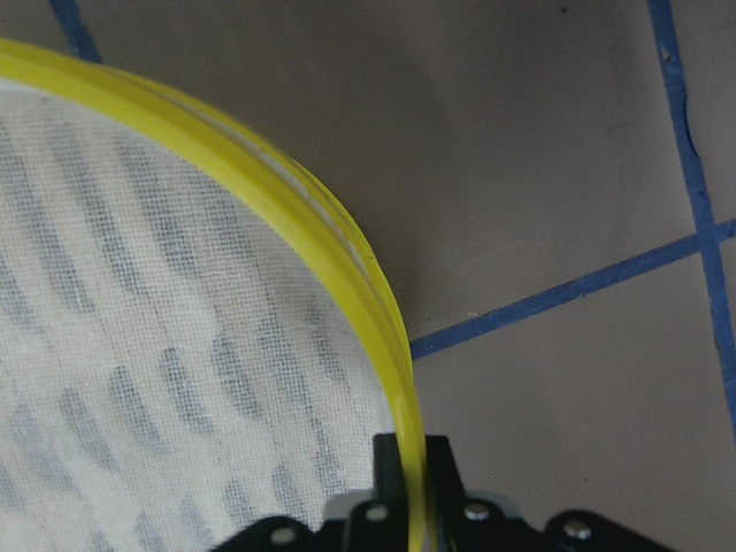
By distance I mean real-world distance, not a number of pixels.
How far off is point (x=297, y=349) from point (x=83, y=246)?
65 mm.

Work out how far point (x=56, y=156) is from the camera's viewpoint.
137 mm.

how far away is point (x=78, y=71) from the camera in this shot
102 mm.

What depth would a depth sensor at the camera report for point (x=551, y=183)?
254 mm.

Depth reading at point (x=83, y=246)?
147 mm.

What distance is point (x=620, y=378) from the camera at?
282 mm.

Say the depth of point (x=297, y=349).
157 mm.

